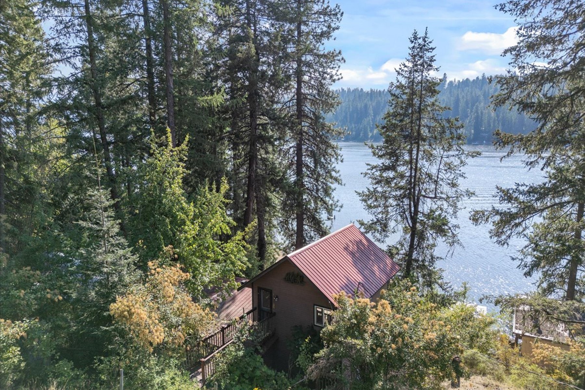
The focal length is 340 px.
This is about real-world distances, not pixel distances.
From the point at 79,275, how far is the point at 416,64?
52.5 ft

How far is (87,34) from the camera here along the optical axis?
11.5 metres

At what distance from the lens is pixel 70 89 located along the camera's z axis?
1127cm

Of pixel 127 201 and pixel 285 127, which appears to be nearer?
pixel 127 201

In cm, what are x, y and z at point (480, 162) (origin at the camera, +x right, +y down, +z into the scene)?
(3350, -582, 6009)

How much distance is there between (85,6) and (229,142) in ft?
25.7

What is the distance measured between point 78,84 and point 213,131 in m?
5.81

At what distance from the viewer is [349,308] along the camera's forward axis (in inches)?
332

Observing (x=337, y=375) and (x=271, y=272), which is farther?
(x=271, y=272)

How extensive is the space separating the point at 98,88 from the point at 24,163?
12.3 feet

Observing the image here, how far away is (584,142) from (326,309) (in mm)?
9042

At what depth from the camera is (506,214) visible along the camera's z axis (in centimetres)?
1110

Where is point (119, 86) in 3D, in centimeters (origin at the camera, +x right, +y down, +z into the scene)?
(-721, -451, 1402)

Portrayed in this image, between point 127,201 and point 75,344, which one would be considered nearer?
point 75,344

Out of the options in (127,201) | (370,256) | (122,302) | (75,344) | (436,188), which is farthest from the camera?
(436,188)

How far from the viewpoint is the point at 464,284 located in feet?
51.3

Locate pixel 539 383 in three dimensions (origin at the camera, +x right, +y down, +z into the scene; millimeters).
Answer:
(6549, 5008, 8938)

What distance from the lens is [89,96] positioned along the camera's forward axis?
11.5 m

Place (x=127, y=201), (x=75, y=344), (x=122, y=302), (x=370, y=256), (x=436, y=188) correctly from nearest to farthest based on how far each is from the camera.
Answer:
(x=122, y=302) < (x=75, y=344) < (x=127, y=201) < (x=370, y=256) < (x=436, y=188)

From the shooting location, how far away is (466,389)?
371 inches

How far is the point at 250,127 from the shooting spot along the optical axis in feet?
55.6

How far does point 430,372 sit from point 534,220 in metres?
27.6

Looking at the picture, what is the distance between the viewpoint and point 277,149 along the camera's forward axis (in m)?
17.7
